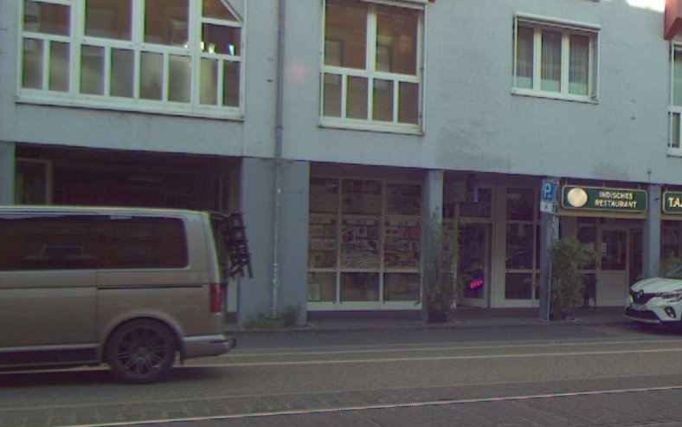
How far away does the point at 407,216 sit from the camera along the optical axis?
20.7m

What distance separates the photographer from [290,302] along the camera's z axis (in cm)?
1639

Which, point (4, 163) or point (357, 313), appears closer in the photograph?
point (4, 163)

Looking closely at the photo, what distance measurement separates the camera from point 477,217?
2149 centimetres

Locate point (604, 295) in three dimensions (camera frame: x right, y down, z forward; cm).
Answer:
(712, 214, 2223)

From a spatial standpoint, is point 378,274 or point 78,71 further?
point 378,274

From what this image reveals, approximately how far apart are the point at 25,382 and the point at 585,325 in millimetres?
11294

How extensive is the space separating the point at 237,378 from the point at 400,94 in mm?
12149

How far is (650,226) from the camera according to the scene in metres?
19.2

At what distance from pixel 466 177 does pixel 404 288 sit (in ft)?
11.9

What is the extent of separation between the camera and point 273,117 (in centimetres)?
1665

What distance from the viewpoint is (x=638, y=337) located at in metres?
14.5

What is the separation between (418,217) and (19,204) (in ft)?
39.6

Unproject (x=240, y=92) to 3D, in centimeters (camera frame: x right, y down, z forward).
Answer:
(-181, -216, 1654)

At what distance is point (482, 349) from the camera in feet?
40.9

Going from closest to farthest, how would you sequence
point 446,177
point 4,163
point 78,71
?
point 4,163, point 78,71, point 446,177

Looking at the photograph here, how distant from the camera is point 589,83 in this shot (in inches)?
743

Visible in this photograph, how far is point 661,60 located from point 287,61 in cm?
888

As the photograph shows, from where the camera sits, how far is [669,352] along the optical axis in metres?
11.6

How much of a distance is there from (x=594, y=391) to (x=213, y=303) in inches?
174

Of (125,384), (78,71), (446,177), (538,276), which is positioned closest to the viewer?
(125,384)

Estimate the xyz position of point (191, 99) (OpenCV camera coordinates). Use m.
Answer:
(-2.64, -1.99, 16.38)

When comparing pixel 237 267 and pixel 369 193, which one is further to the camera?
pixel 369 193
